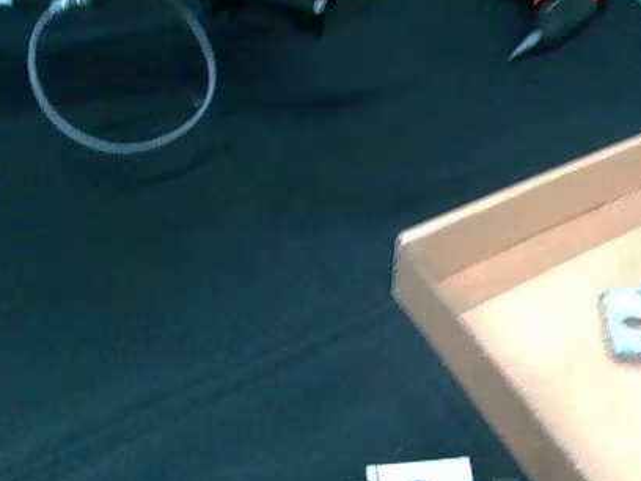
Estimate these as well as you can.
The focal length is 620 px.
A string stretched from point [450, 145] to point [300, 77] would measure 4.3 inches.
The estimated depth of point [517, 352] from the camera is 10.5 inches.
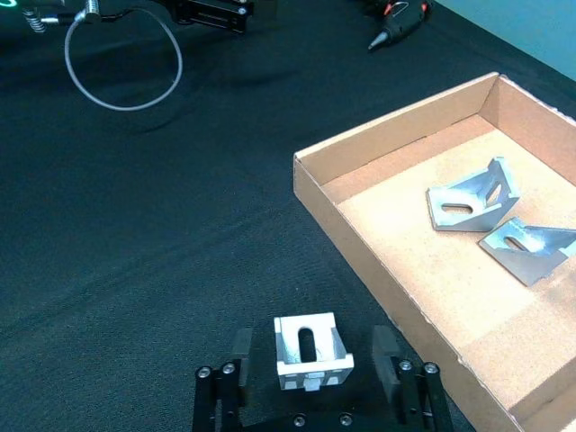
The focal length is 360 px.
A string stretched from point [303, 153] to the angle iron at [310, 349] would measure 4.9 inches.
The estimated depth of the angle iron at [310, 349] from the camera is 8.0 inches.
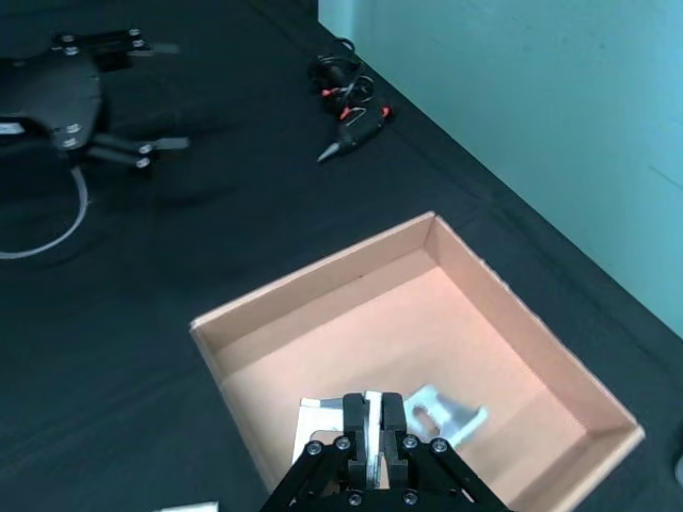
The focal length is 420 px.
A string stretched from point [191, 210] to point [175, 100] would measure 6.5 inches.
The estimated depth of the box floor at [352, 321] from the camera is 12.4 inches.
